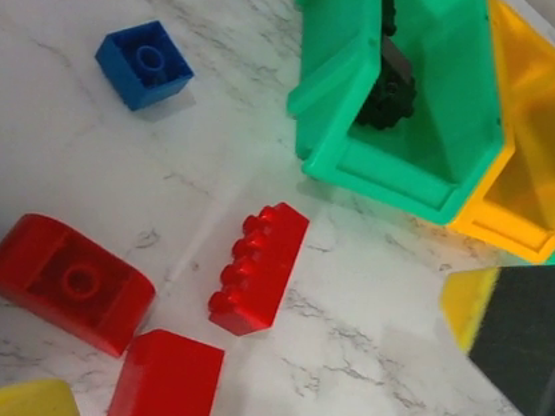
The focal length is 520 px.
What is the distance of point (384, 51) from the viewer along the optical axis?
316 millimetres

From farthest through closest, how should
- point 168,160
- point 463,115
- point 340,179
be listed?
point 463,115 → point 340,179 → point 168,160

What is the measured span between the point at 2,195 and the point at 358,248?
7.81 inches

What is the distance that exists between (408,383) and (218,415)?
0.136m

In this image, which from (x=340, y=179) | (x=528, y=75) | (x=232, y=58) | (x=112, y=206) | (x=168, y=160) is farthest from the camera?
(x=528, y=75)

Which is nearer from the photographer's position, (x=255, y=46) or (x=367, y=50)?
(x=367, y=50)

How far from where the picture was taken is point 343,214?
335mm

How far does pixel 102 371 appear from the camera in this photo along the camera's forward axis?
225mm

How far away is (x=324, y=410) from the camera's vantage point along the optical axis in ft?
0.915

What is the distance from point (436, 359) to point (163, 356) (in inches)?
8.21

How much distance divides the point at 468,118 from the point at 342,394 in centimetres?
20.0

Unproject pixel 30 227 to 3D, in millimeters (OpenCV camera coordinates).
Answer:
(-95, 8, 211)

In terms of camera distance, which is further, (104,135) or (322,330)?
(322,330)

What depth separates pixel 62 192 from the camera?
0.792ft

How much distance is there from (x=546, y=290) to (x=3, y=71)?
240 millimetres

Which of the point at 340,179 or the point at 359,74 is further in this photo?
the point at 340,179

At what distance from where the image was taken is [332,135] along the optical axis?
0.930ft

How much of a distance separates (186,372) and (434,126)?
0.254 meters

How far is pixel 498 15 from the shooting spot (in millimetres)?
384

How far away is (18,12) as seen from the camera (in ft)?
0.849

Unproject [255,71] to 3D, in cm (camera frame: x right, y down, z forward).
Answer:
(-1.3, -8.4, 33.1)

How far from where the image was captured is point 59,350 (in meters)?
0.219

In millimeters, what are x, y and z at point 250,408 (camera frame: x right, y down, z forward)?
(-13, 100, 256)
